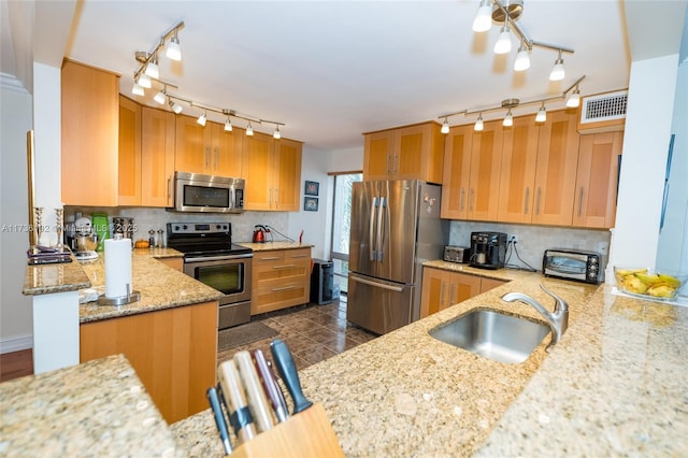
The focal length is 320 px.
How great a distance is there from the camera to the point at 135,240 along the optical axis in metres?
3.39

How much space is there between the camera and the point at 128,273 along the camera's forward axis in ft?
5.13

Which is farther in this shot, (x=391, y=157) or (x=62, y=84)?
(x=391, y=157)

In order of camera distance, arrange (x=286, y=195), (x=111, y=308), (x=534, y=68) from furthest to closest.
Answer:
(x=286, y=195) > (x=534, y=68) > (x=111, y=308)

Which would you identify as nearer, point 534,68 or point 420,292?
point 534,68

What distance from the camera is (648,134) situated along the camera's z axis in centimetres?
156

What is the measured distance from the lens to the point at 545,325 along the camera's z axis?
1.50 m

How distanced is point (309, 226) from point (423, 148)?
241 centimetres

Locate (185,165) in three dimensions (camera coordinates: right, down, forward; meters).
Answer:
(-1.71, -0.69, 3.40)

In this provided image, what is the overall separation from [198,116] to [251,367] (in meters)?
3.55

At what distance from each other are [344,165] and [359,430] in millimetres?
4478

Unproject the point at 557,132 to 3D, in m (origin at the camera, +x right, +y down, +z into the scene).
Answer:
(1.83, -0.83, 2.71)

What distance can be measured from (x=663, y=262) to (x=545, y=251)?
125 cm

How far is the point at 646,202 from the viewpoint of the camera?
5.15ft

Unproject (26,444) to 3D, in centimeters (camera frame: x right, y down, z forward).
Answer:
(-49, 33, 49)

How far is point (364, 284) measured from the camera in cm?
356

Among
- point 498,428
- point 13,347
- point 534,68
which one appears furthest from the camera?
point 13,347

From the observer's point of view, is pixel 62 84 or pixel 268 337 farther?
pixel 268 337

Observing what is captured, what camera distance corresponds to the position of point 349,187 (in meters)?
5.19

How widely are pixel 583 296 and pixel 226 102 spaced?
3.23 metres

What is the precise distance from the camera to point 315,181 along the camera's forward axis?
16.5ft

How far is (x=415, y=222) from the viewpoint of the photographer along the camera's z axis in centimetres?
313

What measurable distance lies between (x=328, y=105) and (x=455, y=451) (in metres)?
2.70
